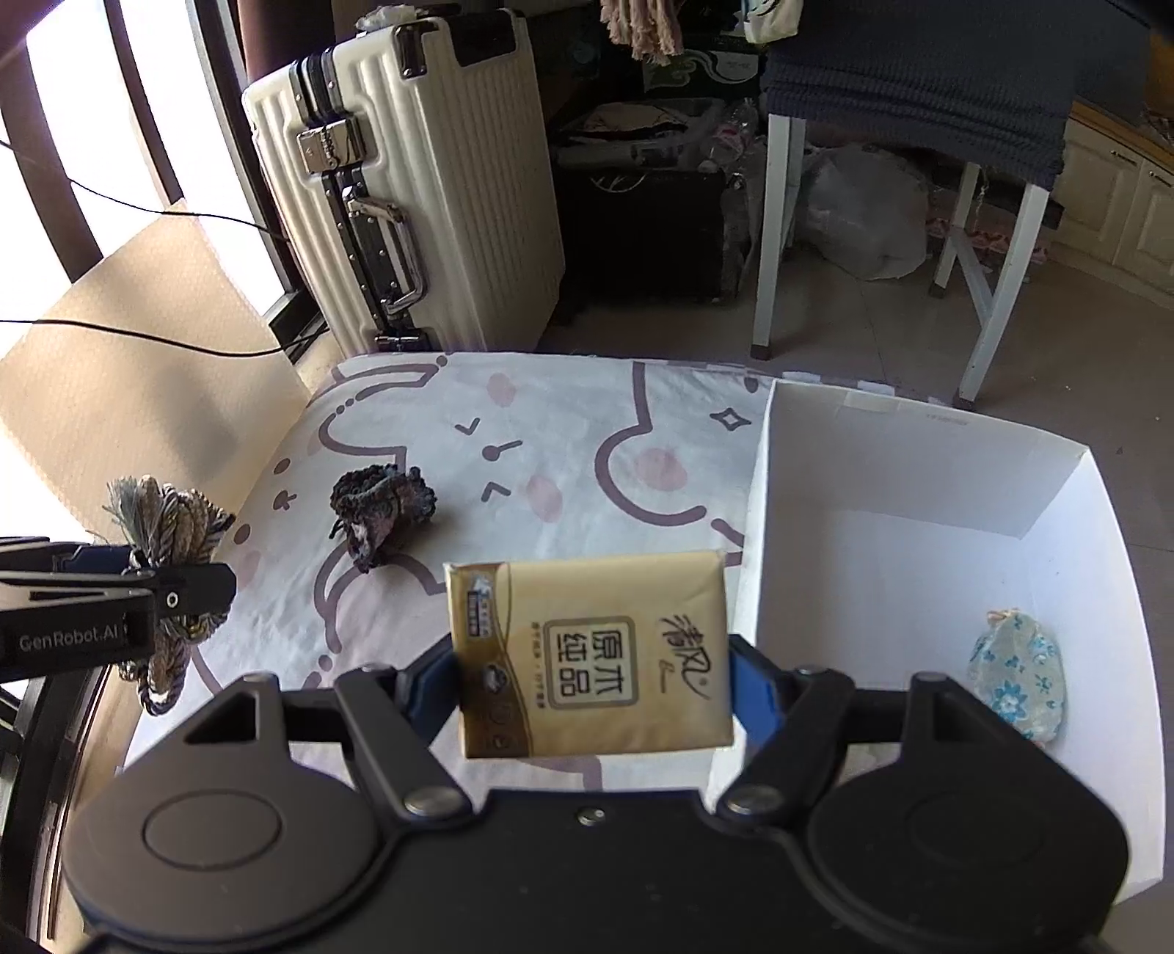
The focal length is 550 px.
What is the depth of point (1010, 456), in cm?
31.4
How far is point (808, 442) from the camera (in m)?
0.359
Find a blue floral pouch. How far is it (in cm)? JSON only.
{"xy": [1017, 674], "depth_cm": 27.1}
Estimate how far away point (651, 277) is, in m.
0.843
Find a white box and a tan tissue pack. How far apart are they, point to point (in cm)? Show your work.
White box: pixel (899, 518), depth ≈ 39.0 cm
Tan tissue pack: pixel (580, 657), depth ≈ 11.8 cm
Gap across the image ≈ 24.5 cm
Depth gap = 39.0 - 11.8 = 27.2 cm
Total distance = √(gap across the image² + depth gap²) = √(24.5² + 27.2²) = 36.6 cm
